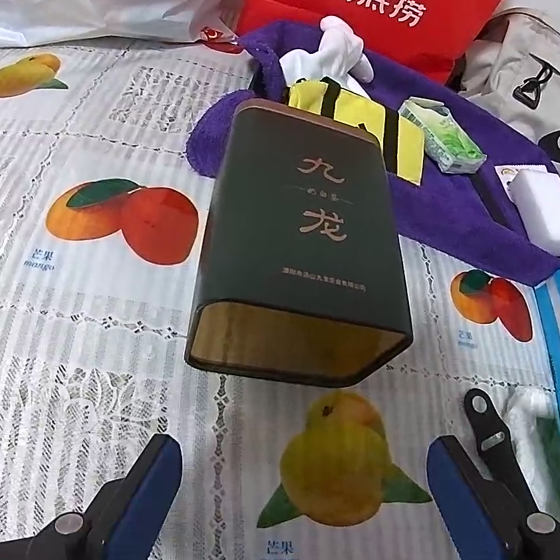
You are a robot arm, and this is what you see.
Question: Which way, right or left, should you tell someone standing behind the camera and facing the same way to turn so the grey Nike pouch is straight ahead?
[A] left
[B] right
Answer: B

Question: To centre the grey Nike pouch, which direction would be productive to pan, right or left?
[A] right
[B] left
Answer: A

